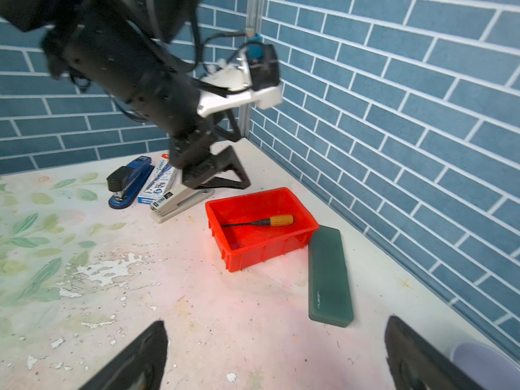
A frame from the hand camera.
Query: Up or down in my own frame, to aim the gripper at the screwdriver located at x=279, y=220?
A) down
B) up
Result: A) down
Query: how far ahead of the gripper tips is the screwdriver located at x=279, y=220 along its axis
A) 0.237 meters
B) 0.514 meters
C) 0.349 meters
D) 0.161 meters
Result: C) 0.349 meters
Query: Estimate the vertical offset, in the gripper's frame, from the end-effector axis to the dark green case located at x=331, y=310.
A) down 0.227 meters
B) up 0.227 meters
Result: A) down 0.227 meters
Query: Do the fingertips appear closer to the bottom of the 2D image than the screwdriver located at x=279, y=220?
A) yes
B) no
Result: A) yes
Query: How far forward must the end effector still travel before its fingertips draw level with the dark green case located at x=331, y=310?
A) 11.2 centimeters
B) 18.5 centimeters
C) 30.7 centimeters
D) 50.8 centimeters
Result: B) 18.5 centimeters
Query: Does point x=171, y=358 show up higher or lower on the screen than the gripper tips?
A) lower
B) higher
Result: A) lower
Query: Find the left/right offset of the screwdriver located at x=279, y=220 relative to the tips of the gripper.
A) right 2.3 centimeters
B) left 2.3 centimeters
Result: A) right 2.3 centimeters
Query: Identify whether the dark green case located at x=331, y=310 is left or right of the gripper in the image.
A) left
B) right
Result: B) right
